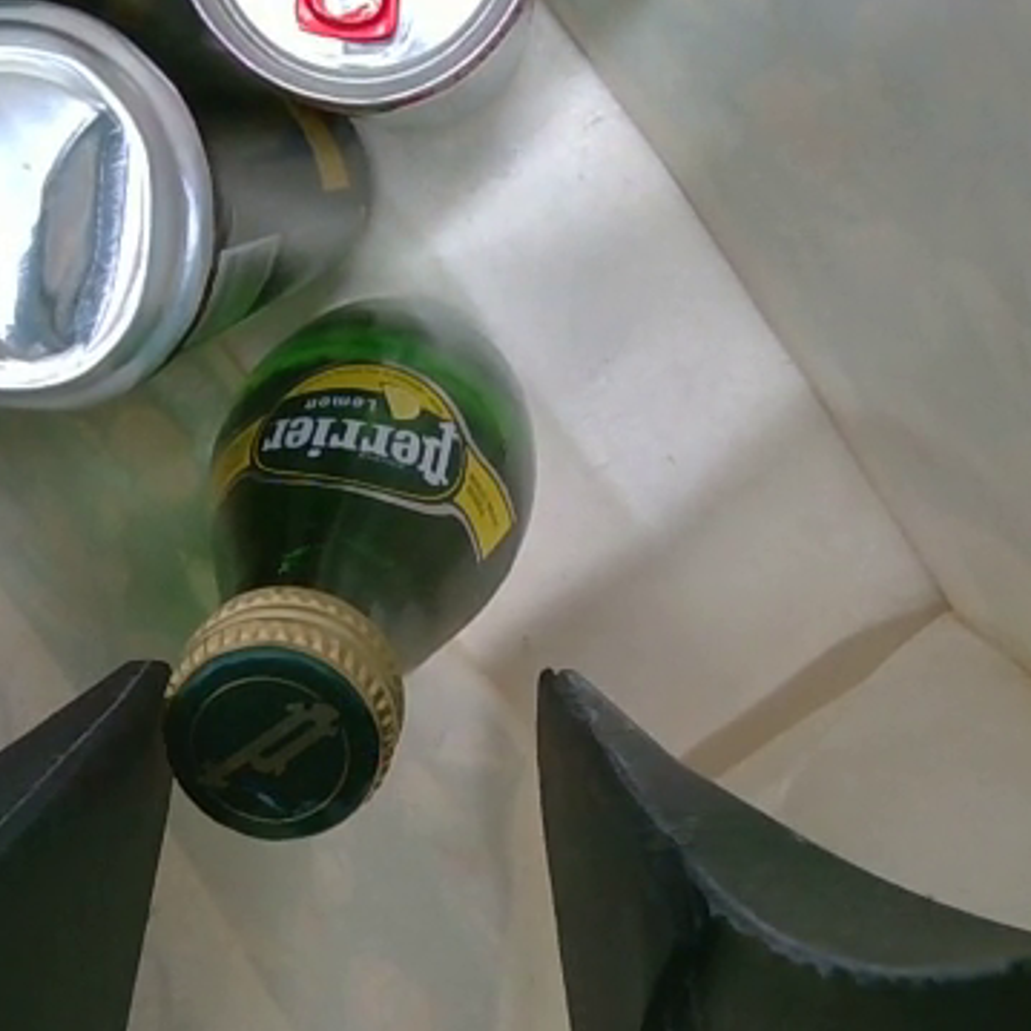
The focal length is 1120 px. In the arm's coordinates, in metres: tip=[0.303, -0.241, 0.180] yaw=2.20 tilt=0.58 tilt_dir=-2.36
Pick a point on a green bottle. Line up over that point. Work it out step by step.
Green bottle: pixel (374, 460)
Going straight down, the gripper lands at: (352, 685)
Error right in the picture ≈ -0.001 m
Error up in the picture ≈ 0.022 m
Picture right, in the arm's axes = (cos(yaw), sin(yaw)) = (cos(2.20), sin(2.20)) = (-0.589, 0.808)
Picture up, in the arm's axes = (-sin(yaw), cos(yaw)) = (-0.808, -0.589)
Move = error right × picture right + error up × picture up = -0.001 × (-0.589, 0.808) + 0.022 × (-0.808, -0.589) = (-0.017, -0.014) m
Target = tip + move = (0.303, -0.241) + (-0.017, -0.014) = (0.286, -0.255) m
Distance to move = √((-0.017)² + (-0.014)²) = 0.022 m
Lined up before the move (within 0.02 m)? 0.022 ≥ 0.02, so no
